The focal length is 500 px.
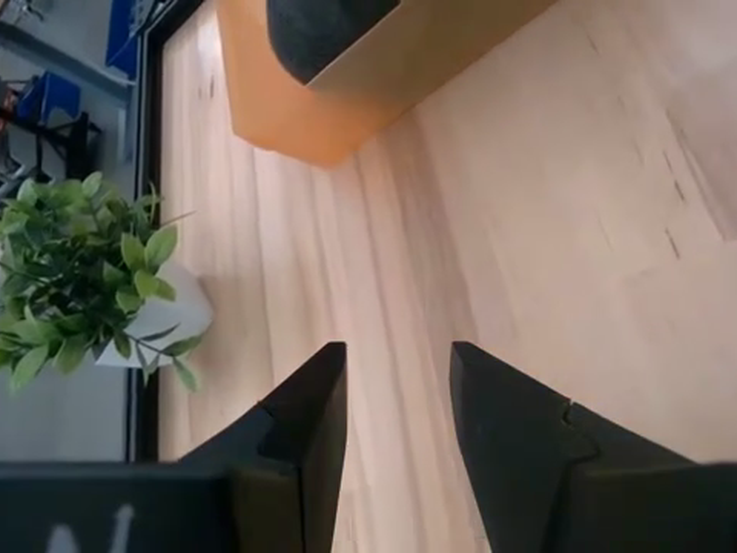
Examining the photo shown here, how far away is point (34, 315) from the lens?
0.281 meters

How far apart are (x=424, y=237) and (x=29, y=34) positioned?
2.859 meters

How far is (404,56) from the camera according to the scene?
274 mm

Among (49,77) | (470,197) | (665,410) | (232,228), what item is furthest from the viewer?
(49,77)

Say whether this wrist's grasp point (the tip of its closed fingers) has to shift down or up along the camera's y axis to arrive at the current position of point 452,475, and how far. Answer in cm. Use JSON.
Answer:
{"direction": "down", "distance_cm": 7.4}

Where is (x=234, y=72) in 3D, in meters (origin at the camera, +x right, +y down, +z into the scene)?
(-0.089, -0.134, 0.326)

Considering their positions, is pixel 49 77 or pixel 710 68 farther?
pixel 49 77

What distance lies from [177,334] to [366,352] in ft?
0.445

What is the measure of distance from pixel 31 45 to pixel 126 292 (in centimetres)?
277.3

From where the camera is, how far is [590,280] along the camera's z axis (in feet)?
0.726

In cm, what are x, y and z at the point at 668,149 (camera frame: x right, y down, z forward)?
(12.9, -5.5, 21.7)

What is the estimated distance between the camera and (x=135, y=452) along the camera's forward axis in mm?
368

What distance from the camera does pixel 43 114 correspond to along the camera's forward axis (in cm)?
274.7

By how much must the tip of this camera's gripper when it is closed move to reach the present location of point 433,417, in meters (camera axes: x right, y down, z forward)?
(0.025, 0.050, 0.139)

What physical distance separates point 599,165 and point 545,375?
10.0cm

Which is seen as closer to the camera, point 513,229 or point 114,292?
point 513,229

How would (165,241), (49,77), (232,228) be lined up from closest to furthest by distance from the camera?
(165,241), (232,228), (49,77)

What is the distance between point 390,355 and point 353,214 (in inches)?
3.80

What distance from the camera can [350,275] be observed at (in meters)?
0.305

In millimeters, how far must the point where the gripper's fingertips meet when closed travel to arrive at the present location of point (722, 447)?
145

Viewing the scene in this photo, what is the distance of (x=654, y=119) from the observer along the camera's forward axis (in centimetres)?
22.3

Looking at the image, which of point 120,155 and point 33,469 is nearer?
point 33,469

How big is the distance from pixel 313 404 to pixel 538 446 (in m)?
0.032

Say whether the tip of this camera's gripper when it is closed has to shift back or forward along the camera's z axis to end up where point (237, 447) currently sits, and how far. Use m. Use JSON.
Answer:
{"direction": "back", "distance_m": 0.047}

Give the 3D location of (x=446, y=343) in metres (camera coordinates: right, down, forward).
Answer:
(0.040, 0.034, 0.255)

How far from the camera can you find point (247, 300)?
358 millimetres

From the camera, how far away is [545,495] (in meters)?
0.064
